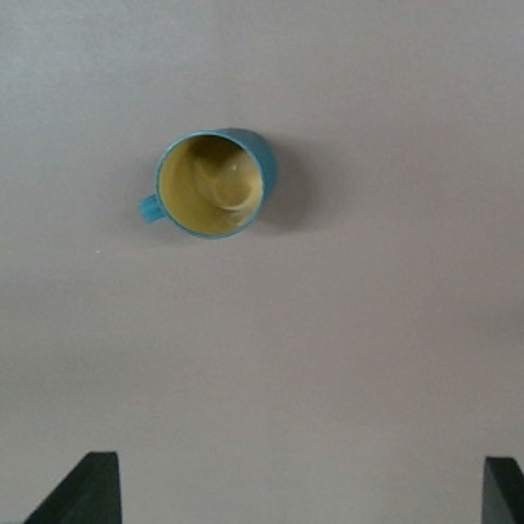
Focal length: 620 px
Operator: Ignoring left-right and up-down, how far ahead of the fingers along the tool axis is the cup @ <212, 176>?
Robot: 41 centimeters.
Operator: Sideways distance, fingertips to the cup @ <212, 176>?
Robot: 11 centimeters left.
